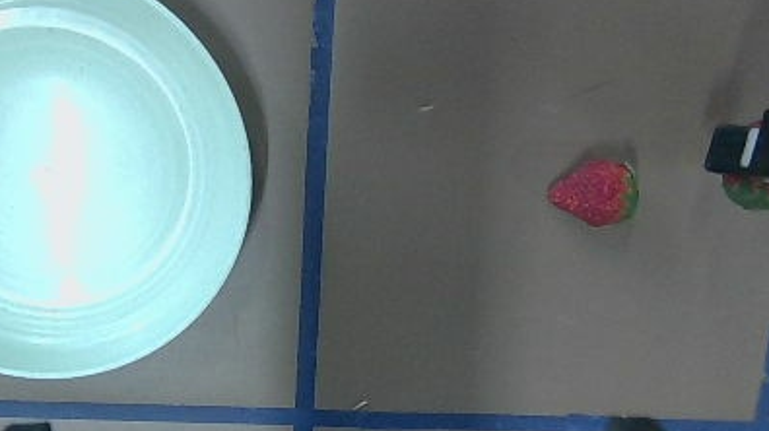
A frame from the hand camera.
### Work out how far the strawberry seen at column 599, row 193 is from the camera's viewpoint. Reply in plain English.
The strawberry seen at column 599, row 193 has a depth from the camera of 41.3 centimetres.

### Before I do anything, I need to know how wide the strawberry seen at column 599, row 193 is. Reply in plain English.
Width-wise, the strawberry seen at column 599, row 193 comes in at 3.8 centimetres.

